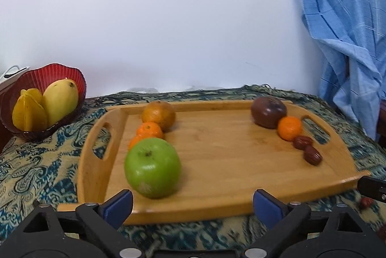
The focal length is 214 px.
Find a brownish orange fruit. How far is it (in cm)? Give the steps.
Position in the image: (159, 114)
Opposite edges: (144, 107), (174, 122)
Apparent size = sqrt((174 - 144)^2 + (122 - 107)^2) = 34 px
Actual size: about 5.1 cm
Distance = focal length * actual size / apparent size = 214 * 5.1 / 34 = 32.1 cm
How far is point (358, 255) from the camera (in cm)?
4.7
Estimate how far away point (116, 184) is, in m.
0.231
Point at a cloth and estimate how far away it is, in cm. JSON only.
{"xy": [365, 203], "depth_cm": 19.4}
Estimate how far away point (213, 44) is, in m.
0.586
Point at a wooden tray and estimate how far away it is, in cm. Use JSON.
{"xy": [224, 165], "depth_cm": 26.6}
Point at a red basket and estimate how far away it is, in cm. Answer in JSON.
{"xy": [41, 102], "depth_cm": 32.9}
